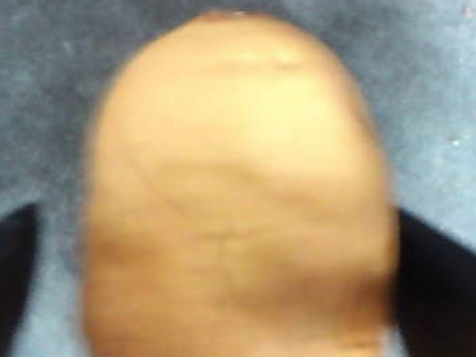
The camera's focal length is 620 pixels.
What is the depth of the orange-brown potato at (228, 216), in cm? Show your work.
Actual size ≈ 5.4 cm
Edge pixels: (79, 216), (396, 216)
Apparent size = 396 − 79 = 317 px
Depth = focal length × actual size ÷ apparent size = 620 × 5.4 ÷ 317 = 10.6 cm
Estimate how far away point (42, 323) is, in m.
0.160
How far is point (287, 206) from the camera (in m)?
0.098
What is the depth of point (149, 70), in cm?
10.6
